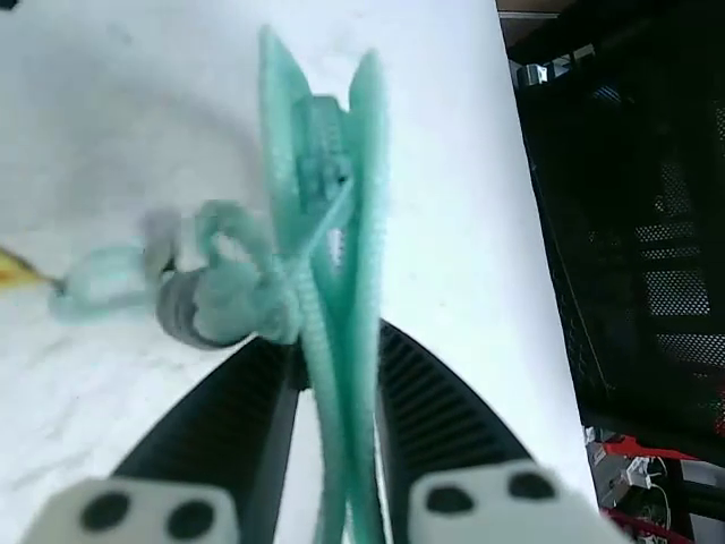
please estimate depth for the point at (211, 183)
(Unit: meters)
0.285 m.

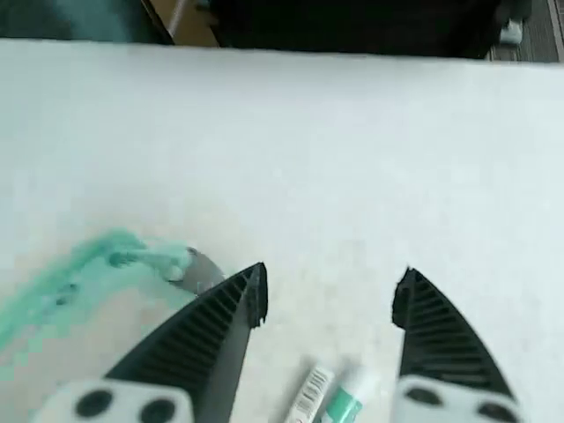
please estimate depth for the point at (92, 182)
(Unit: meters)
0.403 m.

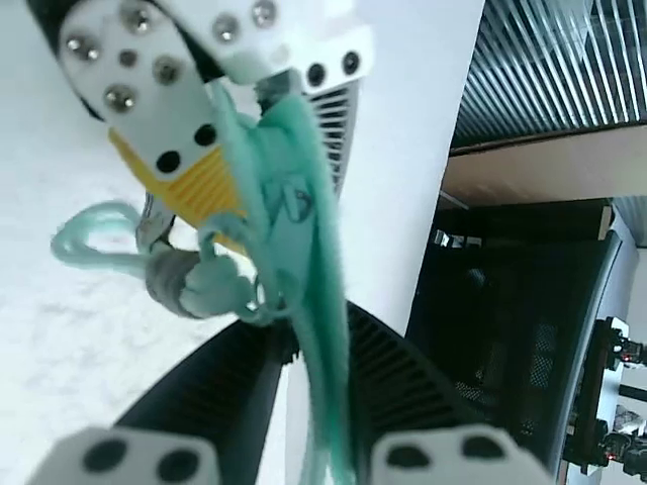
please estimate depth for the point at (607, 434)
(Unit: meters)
1.096 m.

